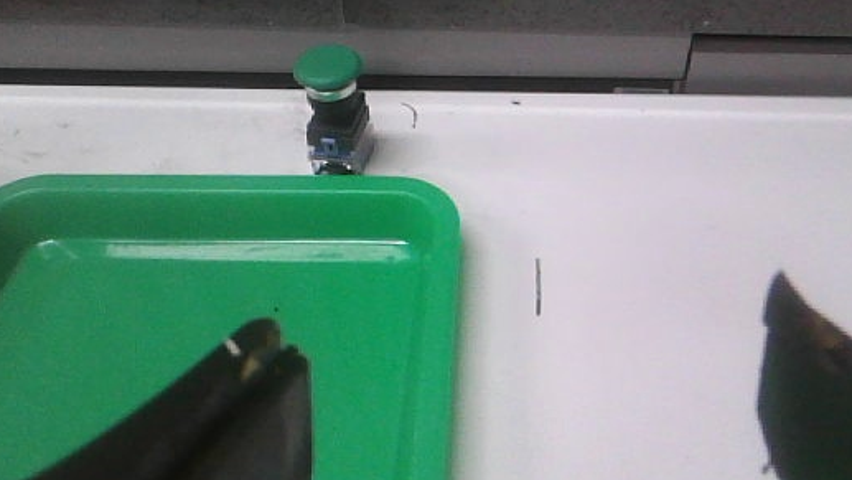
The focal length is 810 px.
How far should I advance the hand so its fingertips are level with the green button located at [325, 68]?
About 34.6 cm.

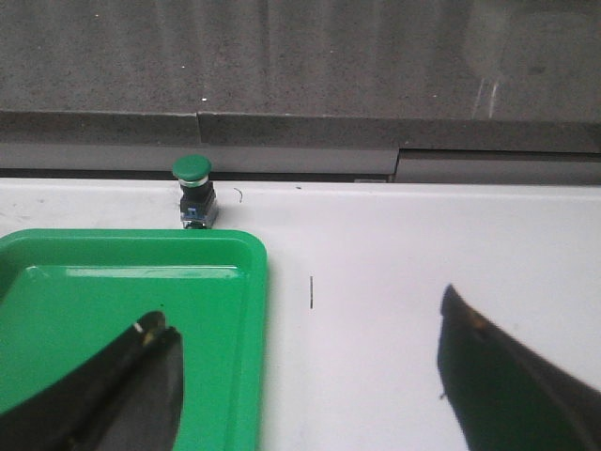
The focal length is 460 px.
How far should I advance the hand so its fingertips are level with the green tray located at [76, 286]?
About 28.8 cm.

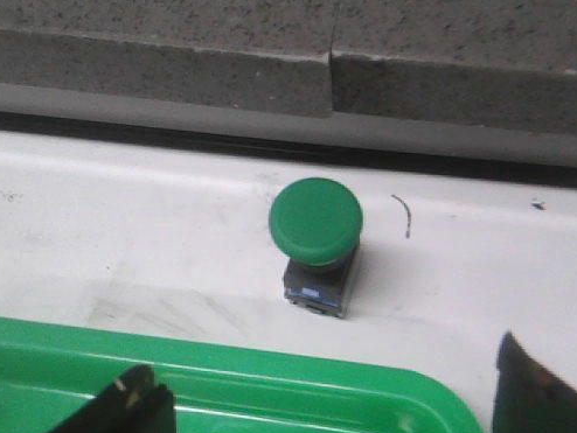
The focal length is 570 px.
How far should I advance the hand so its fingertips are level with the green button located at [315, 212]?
About 12.2 cm.

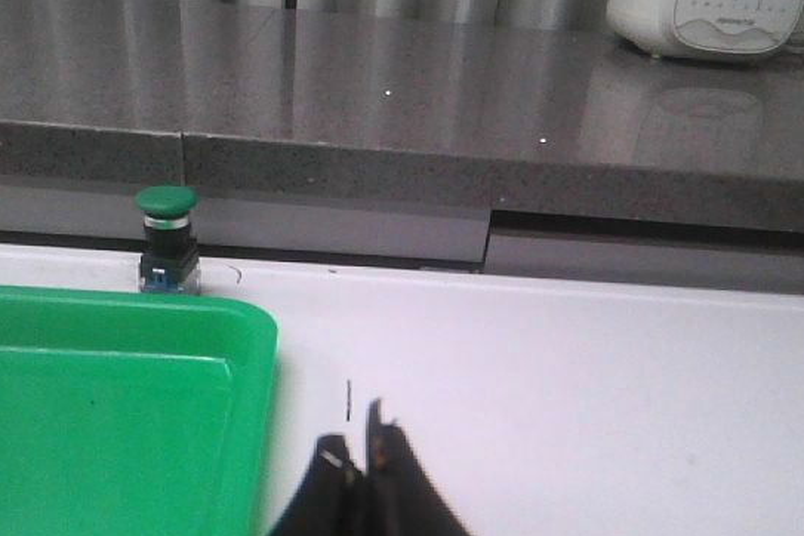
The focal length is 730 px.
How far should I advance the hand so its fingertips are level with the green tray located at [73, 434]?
About 21.6 cm.

